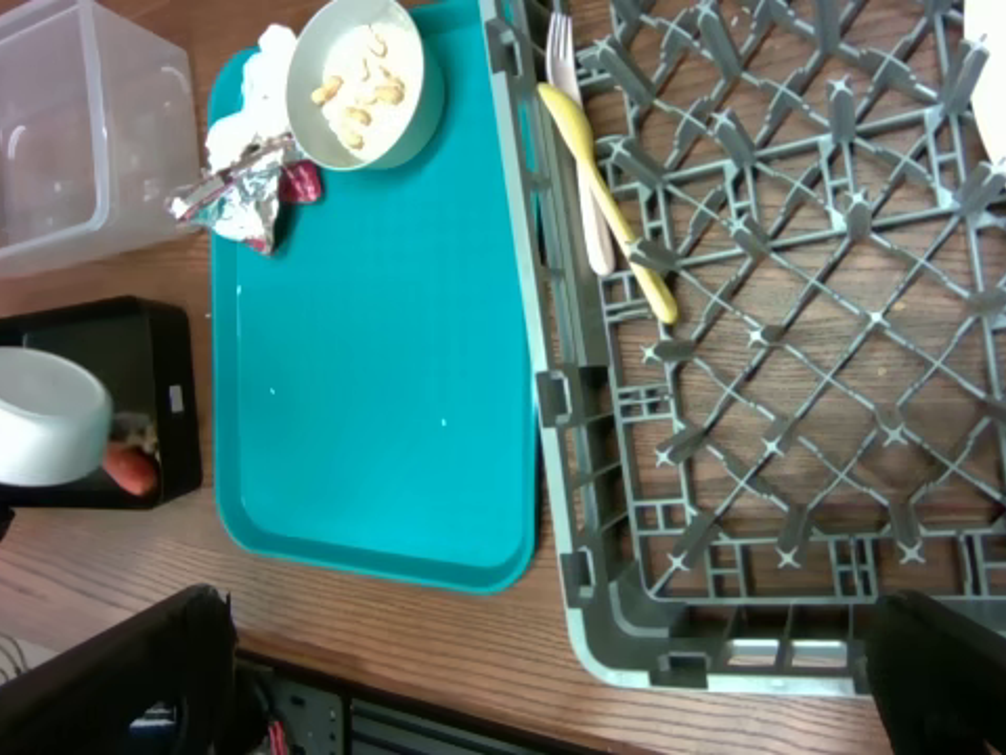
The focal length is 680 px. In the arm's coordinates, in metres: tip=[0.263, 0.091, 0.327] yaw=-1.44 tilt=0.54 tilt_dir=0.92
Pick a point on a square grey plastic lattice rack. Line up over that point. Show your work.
Square grey plastic lattice rack: at (791, 437)
Going straight down, the gripper lands at: (772, 406)
Error right in the picture ~ 0.011 m
Error up in the picture ~ -0.018 m
Picture right, in the arm's axes = (cos(yaw), sin(yaw)) = (cos(-1.44), sin(-1.44)) = (0.130, -0.991)
Picture up, in the arm's axes = (-sin(yaw), cos(yaw)) = (0.991, 0.130)
Move = error right * picture right + error up * picture up = 0.011 * (0.130, -0.991) + (-0.018) * (0.991, 0.130) = (-0.016, -0.013) m
New position = tip + move = (0.263, 0.091) + (-0.016, -0.013) = (0.247, 0.078) m
Distance to move = sqrt((-0.016)**2 + (-0.013)**2) = 0.021 m
Lined up to begin with (within 0.02 m)? 0.021 >= 0.02, so no
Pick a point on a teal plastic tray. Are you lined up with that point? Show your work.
Teal plastic tray: at (376, 412)
Going straight down, the gripper lands at: (772, 406)
Error right in the picture ~ -0.290 m
Error up in the picture ~ -0.020 m
Picture right, in the arm's axes = (cos(yaw), sin(yaw)) = (cos(-1.44), sin(-1.44)) = (0.130, -0.991)
Picture up, in the arm's axes = (-sin(yaw), cos(yaw)) = (0.991, 0.130)
Move = error right * picture right + error up * picture up = -0.290 * (0.130, -0.991) + (-0.020) * (0.991, 0.130) = (-0.058, 0.285) m
New position = tip + move = (0.263, 0.091) + (-0.058, 0.285) = (0.205, 0.376) m
Distance to move = sqrt((-0.058)**2 + 0.285**2) = 0.291 m
Lined up (within 0.02 m)? 0.291 >= 0.02, so no
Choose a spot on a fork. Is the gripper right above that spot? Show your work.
Fork: at (562, 76)
Going straight down, the gripper lands at: (772, 406)
Error right in the picture ~ -0.124 m
Error up in the picture ~ 0.196 m
Picture right, in the arm's axes = (cos(yaw), sin(yaw)) = (cos(-1.44), sin(-1.44)) = (0.130, -0.991)
Picture up, in the arm's axes = (-sin(yaw), cos(yaw)) = (0.991, 0.130)
Move = error right * picture right + error up * picture up = -0.124 * (0.130, -0.991) + 0.196 * (0.991, 0.130) = (0.178, 0.148) m
New position = tip + move = (0.263, 0.091) + (0.178, 0.148) = (0.441, 0.239) m
Distance to move = sqrt(0.178**2 + 0.148**2) = 0.231 m
Lined up (within 0.02 m)? 0.231 >= 0.02, so no
